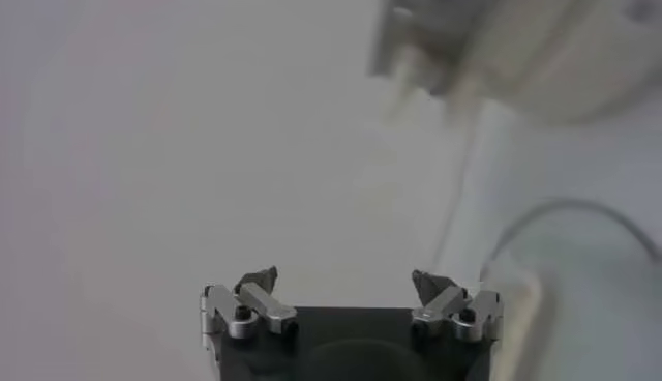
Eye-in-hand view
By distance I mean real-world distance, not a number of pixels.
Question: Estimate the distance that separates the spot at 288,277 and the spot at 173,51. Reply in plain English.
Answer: About 49.6cm, straight-line.

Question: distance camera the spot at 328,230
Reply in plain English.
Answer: The depth is 67.0cm.

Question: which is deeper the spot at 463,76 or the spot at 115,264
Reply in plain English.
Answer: The spot at 115,264 is more distant.

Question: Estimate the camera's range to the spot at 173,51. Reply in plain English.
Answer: It's about 65.8cm away.

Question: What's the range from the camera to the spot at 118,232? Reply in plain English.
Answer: About 67.6cm.

